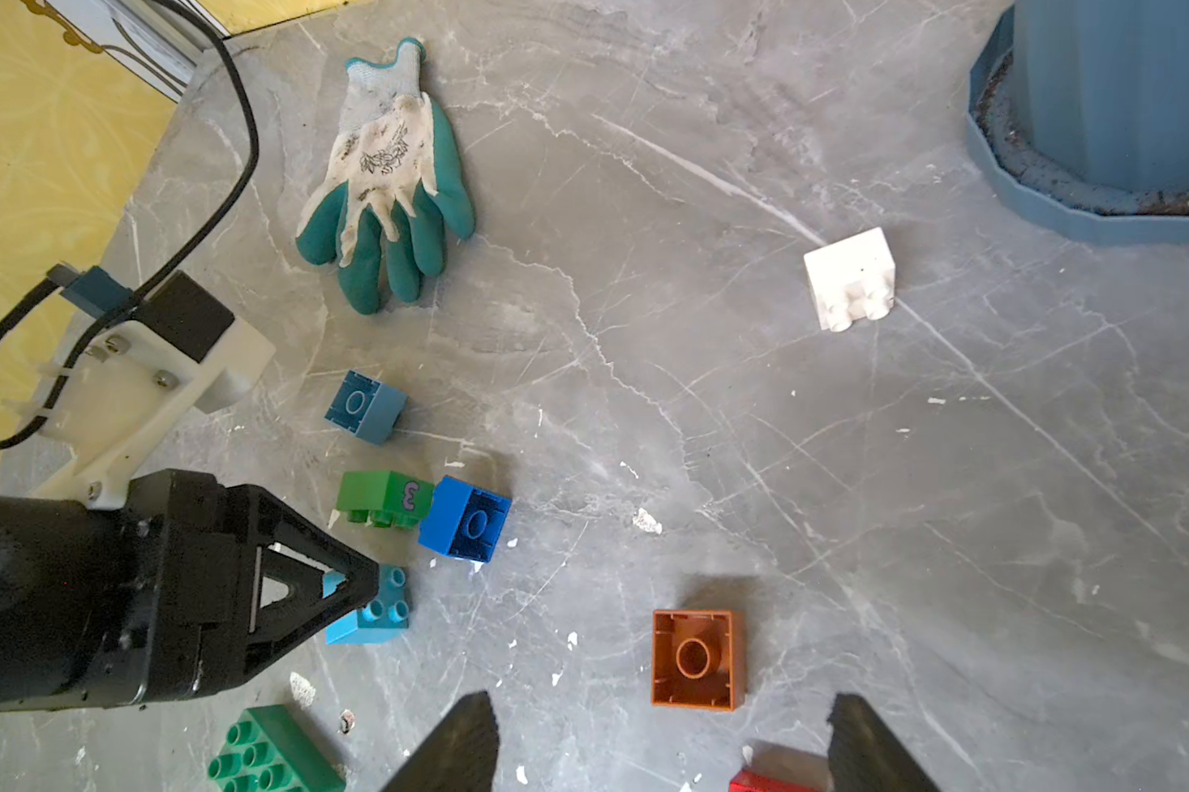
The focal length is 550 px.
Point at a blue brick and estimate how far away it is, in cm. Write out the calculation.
Pixel: (461, 525)
Opposite edges: (431, 509), (500, 535)
Span in the image = sqrt((500 - 431)**2 + (535 - 509)**2) = 74 px
True span ~ 3.7 cm
Depth = focal length * true span / span in the image = 550 * 3.7 / 74 = 27.5 cm
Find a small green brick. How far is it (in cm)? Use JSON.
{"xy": [277, 782], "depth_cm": 25.4}
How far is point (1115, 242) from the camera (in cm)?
22.4
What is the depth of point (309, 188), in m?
0.44
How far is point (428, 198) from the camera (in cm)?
35.4
